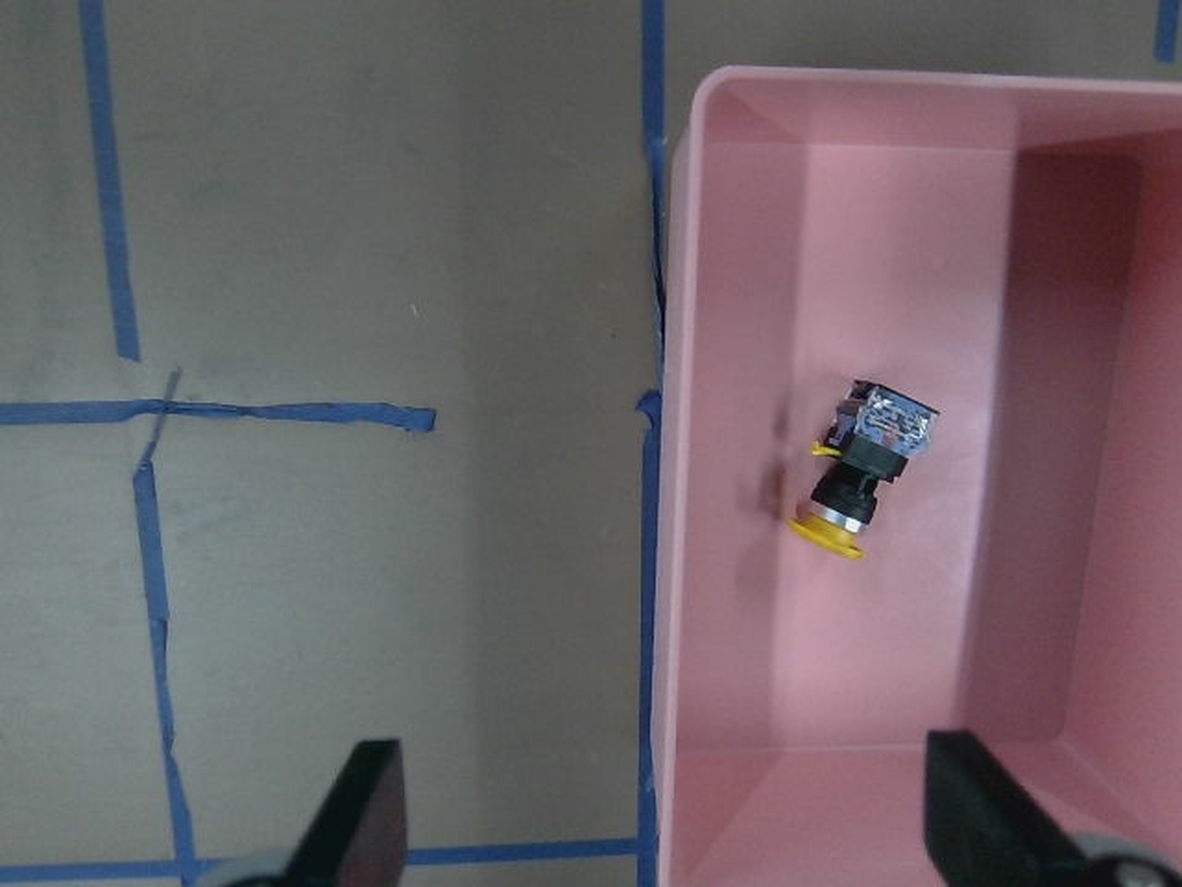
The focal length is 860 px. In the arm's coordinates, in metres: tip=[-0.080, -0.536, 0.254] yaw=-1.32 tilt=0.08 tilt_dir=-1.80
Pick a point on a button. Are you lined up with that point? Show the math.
Button: at (865, 473)
Spot straight below the gripper: (587, 494)
Error right in the picture ≈ 0.123 m
Error up in the picture ≈ 0.011 m
Picture right, in the arm's axes = (cos(yaw), sin(yaw)) = (cos(-1.32), sin(-1.32)) = (0.248, -0.969)
Picture up, in the arm's axes = (-sin(yaw), cos(yaw)) = (0.969, 0.248)
Move = error right · picture right + error up · picture up = 0.123 · (0.248, -0.969) + 0.011 · (0.969, 0.248) = (0.041, -0.116) m
Goal = tip + move = (-0.080, -0.536) + (0.041, -0.116) = (-0.039, -0.652) m
Length of the move = √(0.041² + (-0.116)²) = 0.123 m
Lined up (within 0.02 m)? 0.123 ≥ 0.02, so no
